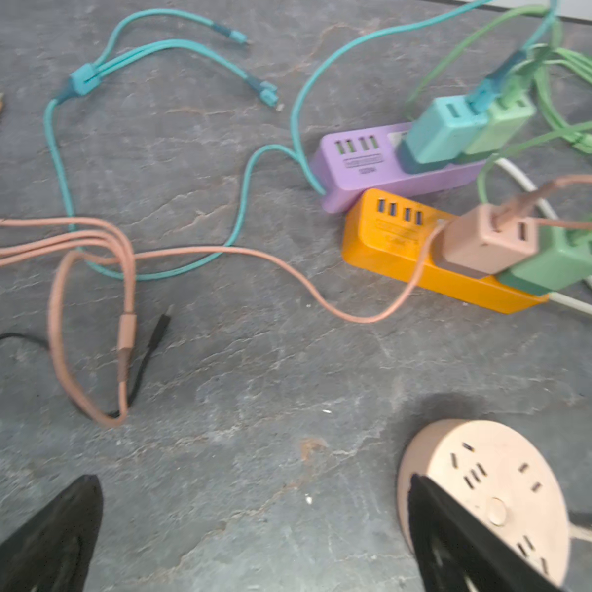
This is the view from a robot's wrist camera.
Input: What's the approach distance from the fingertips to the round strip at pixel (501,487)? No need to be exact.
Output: Projected onto the approach axis, the distance from the fingertips to the round strip at pixel (501,487) comes to 3 inches.
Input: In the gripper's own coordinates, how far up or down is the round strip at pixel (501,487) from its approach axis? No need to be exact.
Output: In the gripper frame, the vertical correction needed to align with the round strip at pixel (501,487) is 4 inches down.
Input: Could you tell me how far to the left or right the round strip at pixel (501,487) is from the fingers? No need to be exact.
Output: The left-right offset of the round strip at pixel (501,487) with respect to the end effector is 6 inches right.
